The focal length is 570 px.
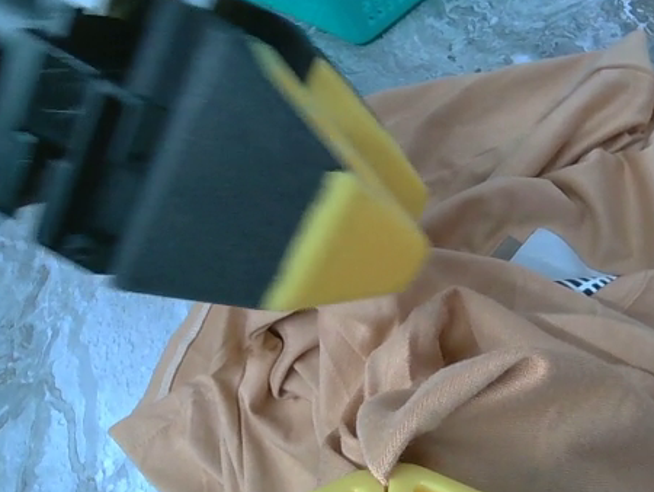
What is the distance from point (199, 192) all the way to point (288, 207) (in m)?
0.018

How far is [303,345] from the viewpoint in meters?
0.254

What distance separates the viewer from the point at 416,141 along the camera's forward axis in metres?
0.349

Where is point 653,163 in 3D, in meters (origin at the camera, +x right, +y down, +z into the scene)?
(0.155, -0.039, 0.259)

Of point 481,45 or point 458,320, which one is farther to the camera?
point 481,45

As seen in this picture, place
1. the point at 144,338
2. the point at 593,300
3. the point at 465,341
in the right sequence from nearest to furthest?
1. the point at 465,341
2. the point at 593,300
3. the point at 144,338

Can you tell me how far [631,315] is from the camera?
19.5cm

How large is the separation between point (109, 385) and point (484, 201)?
0.877ft

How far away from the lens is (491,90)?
0.345 m

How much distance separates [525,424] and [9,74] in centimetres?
12.7

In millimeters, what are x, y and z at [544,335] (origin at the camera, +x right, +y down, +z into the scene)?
(59, 24, 148)

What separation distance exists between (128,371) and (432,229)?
0.751 feet

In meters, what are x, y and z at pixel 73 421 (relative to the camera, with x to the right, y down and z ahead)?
(-0.161, 0.112, 0.370)

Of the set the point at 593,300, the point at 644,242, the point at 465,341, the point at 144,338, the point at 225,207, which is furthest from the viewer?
the point at 144,338

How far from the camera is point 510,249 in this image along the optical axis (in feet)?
0.824

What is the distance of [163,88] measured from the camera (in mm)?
116

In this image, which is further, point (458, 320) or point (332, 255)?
point (458, 320)

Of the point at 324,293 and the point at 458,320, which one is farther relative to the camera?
the point at 458,320

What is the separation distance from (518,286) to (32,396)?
0.358 m

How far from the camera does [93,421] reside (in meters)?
0.360

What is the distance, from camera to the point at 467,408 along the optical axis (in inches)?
4.08

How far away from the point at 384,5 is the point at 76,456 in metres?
0.401

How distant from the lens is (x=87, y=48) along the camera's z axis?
13.2cm
